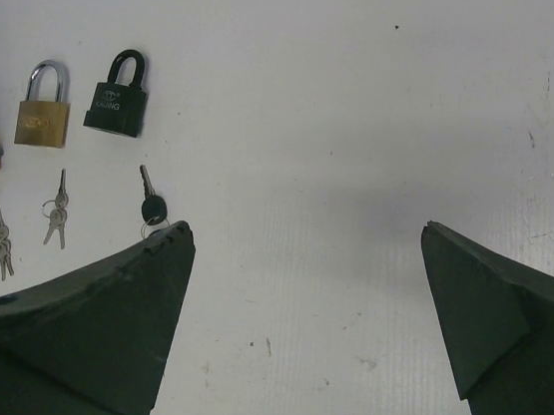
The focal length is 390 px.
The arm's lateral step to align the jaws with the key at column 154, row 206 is 15.2 cm left.
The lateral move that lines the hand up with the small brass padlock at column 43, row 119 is 29.4 cm left.
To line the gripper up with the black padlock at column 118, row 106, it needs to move 18.8 cm left.
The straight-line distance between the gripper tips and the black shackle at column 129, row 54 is 34.4 cm.
